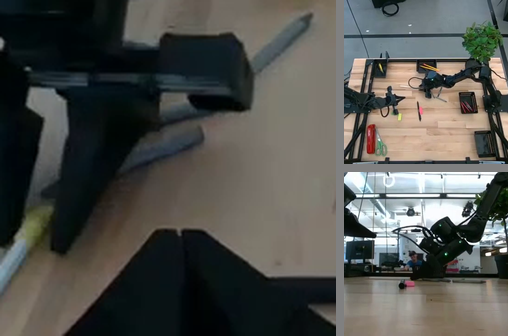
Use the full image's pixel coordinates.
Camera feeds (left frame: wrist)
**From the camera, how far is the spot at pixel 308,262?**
About 249 millimetres.

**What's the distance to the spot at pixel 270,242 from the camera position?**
About 261 millimetres.

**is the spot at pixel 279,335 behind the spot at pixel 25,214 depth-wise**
No.

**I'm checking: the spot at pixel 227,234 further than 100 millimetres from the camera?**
Yes.

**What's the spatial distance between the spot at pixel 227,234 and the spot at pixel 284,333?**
About 200 millimetres.

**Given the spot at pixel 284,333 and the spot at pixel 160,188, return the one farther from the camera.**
The spot at pixel 160,188.

